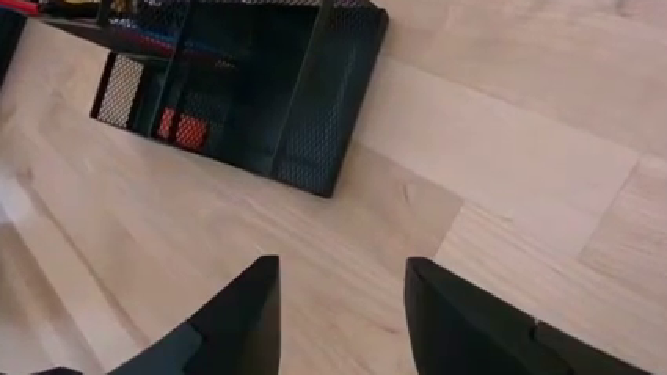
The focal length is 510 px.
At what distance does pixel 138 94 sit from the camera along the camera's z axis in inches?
15.27

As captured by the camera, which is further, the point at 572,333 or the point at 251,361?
the point at 572,333

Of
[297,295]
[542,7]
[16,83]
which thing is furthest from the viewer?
[16,83]

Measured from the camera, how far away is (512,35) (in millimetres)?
238

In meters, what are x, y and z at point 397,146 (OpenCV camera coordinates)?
(0.032, -0.021, 0.261)

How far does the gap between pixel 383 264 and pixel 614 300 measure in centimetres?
9.8

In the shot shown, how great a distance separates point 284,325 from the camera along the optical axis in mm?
281

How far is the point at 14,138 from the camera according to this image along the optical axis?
51.9cm

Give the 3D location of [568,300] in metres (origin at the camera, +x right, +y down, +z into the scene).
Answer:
(0.092, 0.045, 0.207)

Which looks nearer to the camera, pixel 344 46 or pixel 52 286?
pixel 344 46

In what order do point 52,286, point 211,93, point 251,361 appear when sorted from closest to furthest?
point 251,361 → point 211,93 → point 52,286

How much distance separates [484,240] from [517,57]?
0.084 m

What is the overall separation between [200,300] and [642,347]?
0.779 ft

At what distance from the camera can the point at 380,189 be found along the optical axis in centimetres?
26.3

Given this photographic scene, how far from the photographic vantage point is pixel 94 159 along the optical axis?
420 mm

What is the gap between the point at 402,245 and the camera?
250mm

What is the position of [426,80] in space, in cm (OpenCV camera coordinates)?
(4.6, -5.4, 25.8)

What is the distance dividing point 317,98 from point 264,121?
7.1 cm

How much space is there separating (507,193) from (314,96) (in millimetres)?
100

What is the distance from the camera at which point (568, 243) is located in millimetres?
211

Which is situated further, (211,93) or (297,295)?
(211,93)

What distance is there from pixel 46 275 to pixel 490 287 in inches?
15.33

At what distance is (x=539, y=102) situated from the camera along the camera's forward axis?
8.93 inches
